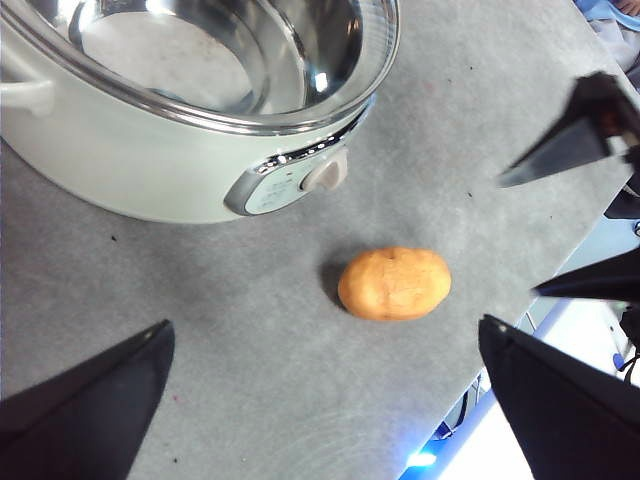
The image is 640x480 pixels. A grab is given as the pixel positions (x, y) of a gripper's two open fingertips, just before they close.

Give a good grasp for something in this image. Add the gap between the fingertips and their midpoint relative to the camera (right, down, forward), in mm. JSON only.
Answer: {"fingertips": [[378, 241], [400, 336]], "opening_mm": 82, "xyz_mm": [52, 39, 381]}

